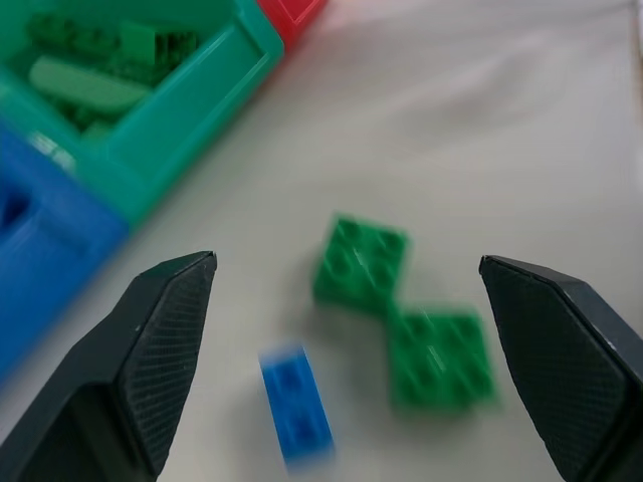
What's the distance to point (391, 371) from the camera position, in centimeters? Just the number.
13.2
Guess how far the blue block seen at (293, 405) is from the lens. (in centimeters) Just the number.
12.7
what is distance between point (70, 183) and the blue block seen at (293, 405)
(in centimeters) Just the number.
11.4
depth from camera for point (179, 122)
(in centimeters) Just the number.
17.7
